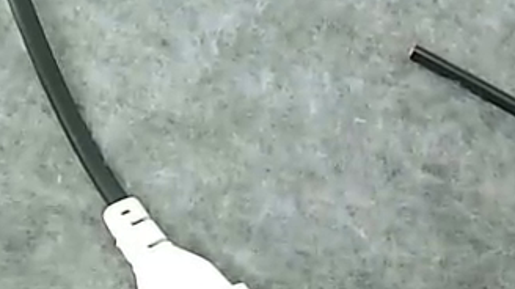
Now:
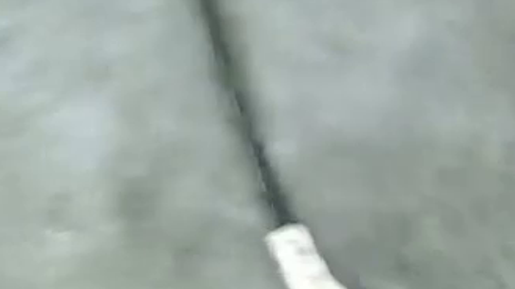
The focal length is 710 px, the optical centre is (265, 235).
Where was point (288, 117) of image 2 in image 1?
[110, 99]
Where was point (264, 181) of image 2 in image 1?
[90, 162]
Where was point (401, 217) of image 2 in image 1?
[233, 179]
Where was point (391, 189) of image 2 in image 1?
[220, 154]
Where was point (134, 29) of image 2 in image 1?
out of view
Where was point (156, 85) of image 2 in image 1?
out of view
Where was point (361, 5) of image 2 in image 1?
out of view
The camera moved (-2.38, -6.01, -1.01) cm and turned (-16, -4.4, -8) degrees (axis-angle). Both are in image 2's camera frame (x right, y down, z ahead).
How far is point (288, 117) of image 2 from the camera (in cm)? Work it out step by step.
Match in image 1: (110, 99)
Lens distortion: small
With the camera's turn undone = (110, 99) rotated by (16, 4.4, 8) degrees = (190, -139)
Disparity in y = -139 - 117 = -256 px
Pixels from centre = -139 - 235 = -374 px
Depth = (focal length * move down - pixels from centre * move ahead) / disparity = (710 * (-6.01) - (-374) * (-1.01)) / (-256) = (-4267.1 - 377.74) / (-256) = -4644.84 / (-256) = 18.1 cm
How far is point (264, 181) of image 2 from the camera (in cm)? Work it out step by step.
Match in image 1: (90, 162)
Lens distortion: small
With the camera's turn undone = (90, 162) rotated by (16, 4.4, 8) degrees = (163, -69)
Disparity in y = -69 - 181 = -250 px
Pixels from centre = -69 - 235 = -304 px
Depth = (focal length * move down - pixels from centre * move ahead) / disparity = (710 * (-6.01) - (-304) * (-1.01)) / (-250) = (-4267.1 - 307.04) / (-250) = -4574.14 / (-250) = 18.3 cm
